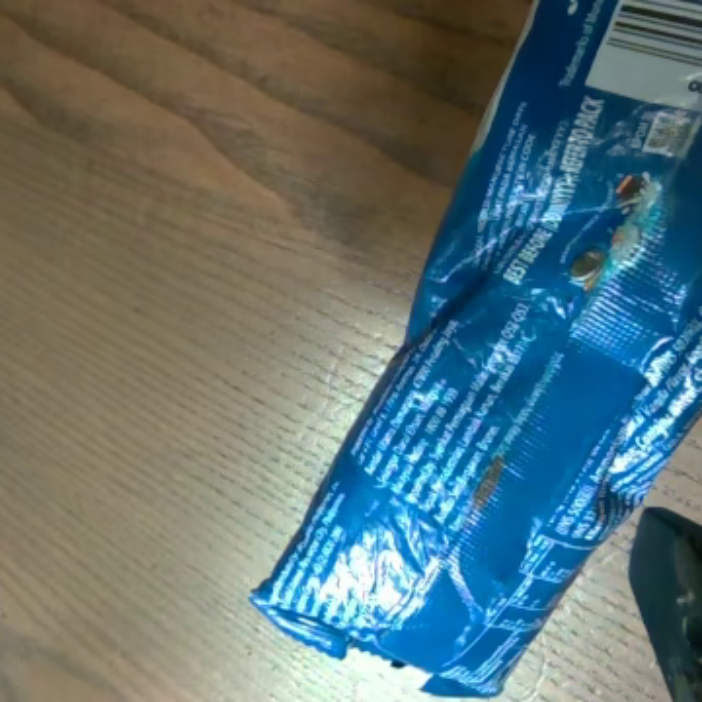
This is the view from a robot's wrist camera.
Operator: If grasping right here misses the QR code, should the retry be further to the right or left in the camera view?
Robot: right
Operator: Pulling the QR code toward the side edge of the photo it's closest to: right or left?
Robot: right
